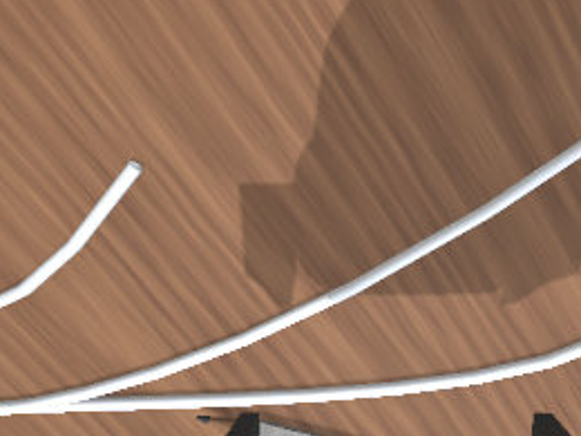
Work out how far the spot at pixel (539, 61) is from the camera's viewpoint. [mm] Roughly 134 millimetres
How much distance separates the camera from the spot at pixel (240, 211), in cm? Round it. Roughly 17 centimetres
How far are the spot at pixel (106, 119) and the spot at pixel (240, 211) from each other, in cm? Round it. Roughly 6 centimetres
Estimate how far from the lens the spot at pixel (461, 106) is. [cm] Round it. Roughly 14 centimetres
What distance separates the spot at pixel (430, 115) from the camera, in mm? Roughly 148 millimetres
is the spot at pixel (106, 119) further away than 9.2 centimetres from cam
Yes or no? Yes
